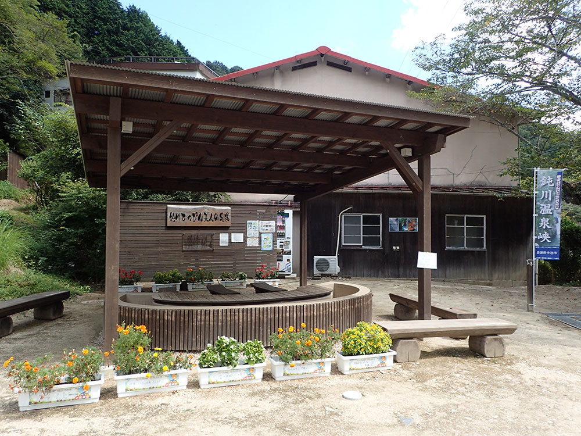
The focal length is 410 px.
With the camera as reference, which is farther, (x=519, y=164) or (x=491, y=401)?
(x=519, y=164)

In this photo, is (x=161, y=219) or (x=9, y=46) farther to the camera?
(x=9, y=46)

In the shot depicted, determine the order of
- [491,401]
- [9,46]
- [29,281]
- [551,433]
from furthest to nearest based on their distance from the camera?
[9,46] → [29,281] → [491,401] → [551,433]

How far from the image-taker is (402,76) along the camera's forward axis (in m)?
14.3

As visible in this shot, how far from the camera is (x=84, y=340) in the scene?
580cm

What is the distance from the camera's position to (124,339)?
3918mm

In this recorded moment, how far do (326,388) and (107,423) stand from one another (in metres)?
2.00

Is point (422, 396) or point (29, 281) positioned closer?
point (422, 396)

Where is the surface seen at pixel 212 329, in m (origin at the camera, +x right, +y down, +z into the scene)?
(-0.97, 1.40, 5.09)

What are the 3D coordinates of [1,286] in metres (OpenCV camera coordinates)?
(-5.94, 1.40, 8.35)

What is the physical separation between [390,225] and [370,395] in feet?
34.0

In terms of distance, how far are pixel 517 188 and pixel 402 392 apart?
417 inches

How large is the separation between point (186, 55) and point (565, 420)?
3922 cm

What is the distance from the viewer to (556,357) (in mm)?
5383

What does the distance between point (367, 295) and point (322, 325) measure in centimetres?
112

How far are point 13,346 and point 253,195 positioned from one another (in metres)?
9.61

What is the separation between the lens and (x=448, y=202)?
1398 cm

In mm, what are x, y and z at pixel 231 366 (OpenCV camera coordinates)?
(-594, 1496, 4094)

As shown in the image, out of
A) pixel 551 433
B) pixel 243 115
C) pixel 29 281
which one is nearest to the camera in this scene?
pixel 551 433

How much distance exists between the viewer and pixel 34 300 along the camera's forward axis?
659 centimetres

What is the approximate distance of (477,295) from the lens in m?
11.4

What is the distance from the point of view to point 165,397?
377 cm

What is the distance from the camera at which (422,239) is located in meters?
5.89
